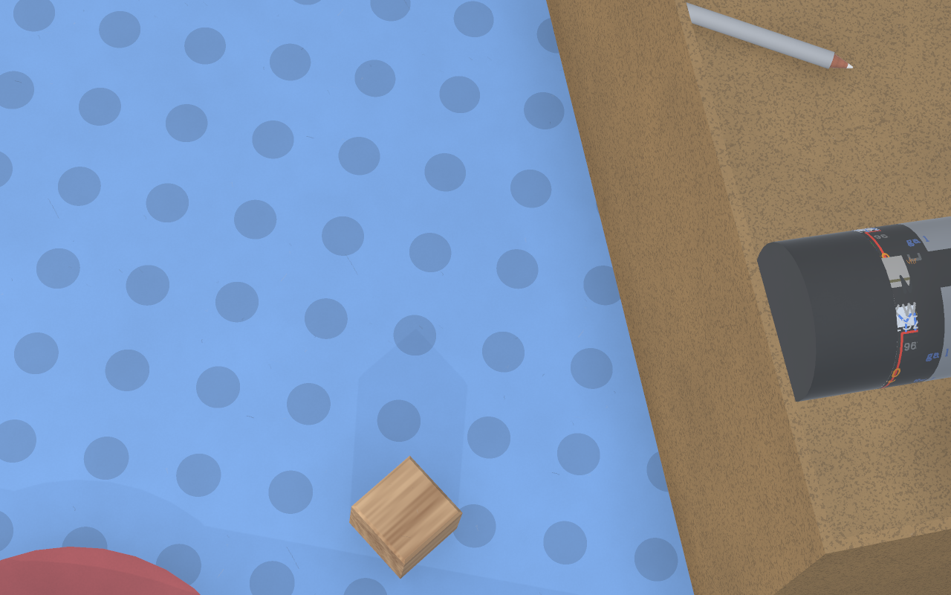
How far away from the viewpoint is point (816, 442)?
3.211ft

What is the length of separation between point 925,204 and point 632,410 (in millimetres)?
199

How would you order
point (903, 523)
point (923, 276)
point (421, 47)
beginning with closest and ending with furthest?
point (923, 276) < point (903, 523) < point (421, 47)

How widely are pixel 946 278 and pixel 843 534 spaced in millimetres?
154

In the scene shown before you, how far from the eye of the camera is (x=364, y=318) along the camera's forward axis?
982mm

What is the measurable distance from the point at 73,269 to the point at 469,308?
202 mm

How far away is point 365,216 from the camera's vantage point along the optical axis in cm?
100.0

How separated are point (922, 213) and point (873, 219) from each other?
0.027 m

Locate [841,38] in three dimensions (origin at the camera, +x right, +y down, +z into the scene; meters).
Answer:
(0.201, -0.142, 1.058)

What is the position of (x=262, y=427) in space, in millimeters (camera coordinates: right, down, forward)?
(-106, 64, 958)

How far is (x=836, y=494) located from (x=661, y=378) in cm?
11.3

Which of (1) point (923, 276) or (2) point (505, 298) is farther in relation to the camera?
(2) point (505, 298)

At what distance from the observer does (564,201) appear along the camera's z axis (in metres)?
1.013

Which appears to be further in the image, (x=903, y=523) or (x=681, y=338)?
(x=903, y=523)

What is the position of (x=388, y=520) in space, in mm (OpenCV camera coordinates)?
(-41, 105, 910)

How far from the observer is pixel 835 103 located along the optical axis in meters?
1.044

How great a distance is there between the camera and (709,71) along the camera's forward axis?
41.09 inches

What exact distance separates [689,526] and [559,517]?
0.066 m

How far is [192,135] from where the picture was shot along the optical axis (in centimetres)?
100.6

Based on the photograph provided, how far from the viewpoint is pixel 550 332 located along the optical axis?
0.989 m

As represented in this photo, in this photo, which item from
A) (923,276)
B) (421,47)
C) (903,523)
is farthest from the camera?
(421,47)

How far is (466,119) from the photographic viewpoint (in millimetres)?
1024

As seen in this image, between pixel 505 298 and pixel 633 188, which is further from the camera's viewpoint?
pixel 505 298
